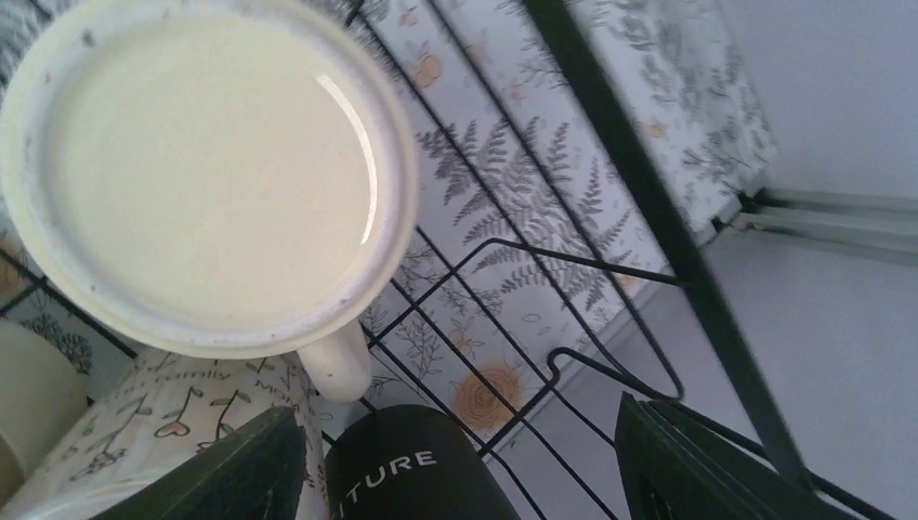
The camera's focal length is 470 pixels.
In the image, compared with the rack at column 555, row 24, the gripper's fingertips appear lower.
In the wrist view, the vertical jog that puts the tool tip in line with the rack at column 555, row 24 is 7.5 cm up.
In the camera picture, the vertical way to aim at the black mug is down.
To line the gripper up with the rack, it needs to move 1.7 cm right.
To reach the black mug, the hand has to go left.
